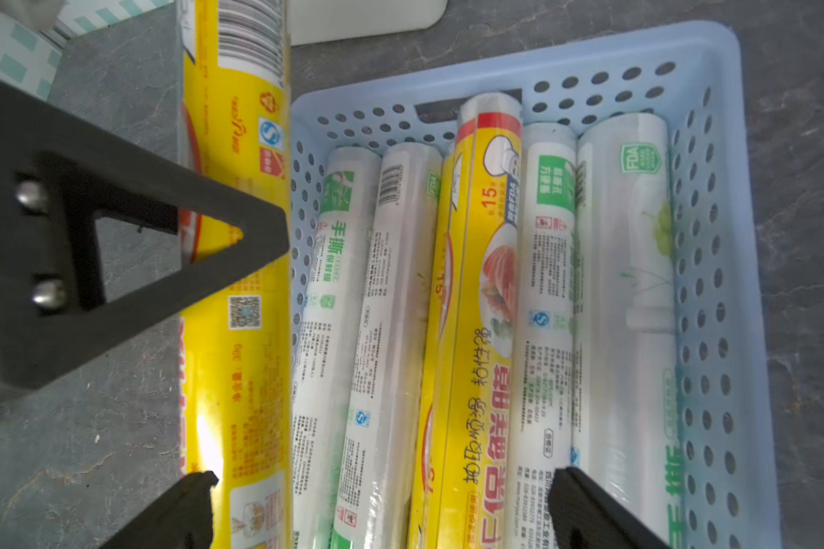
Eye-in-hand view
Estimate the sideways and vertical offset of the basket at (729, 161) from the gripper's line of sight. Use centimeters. right 15.7, up 7.1
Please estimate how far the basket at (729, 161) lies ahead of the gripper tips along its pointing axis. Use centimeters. 10.5
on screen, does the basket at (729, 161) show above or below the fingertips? above
